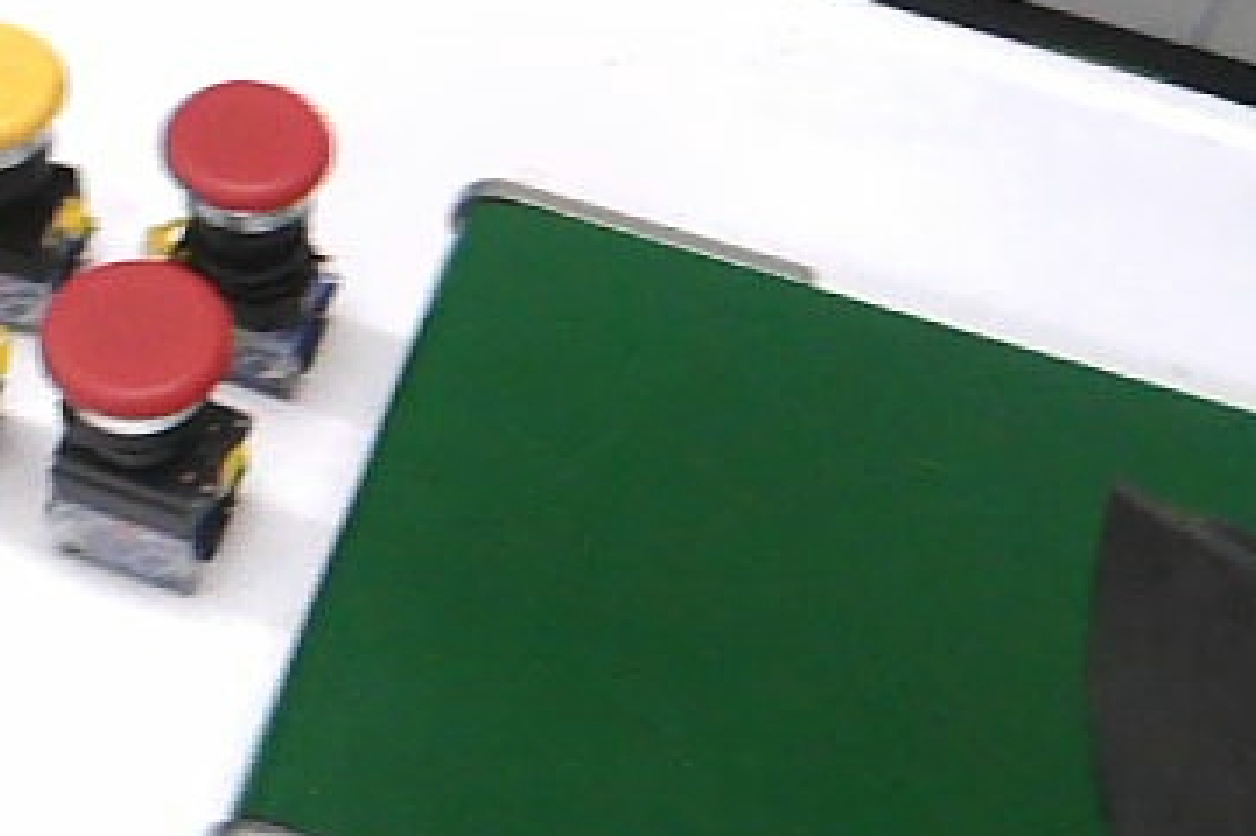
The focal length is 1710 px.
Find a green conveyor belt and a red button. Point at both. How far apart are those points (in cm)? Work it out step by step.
Green conveyor belt: pixel (690, 652), depth ≈ 31.5 cm
Red button: pixel (246, 145), depth ≈ 37.3 cm
Difference in the image plane ≈ 13.2 cm
Depth difference = 37.3 - 31.5 = 5.8 cm
Straight-line distance = √(difference in the image plane² + depth difference²) = √(13.2² + 5.8²) = 14.4 cm
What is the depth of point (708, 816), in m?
0.29
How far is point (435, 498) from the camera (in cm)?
32.9
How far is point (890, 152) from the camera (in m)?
0.50
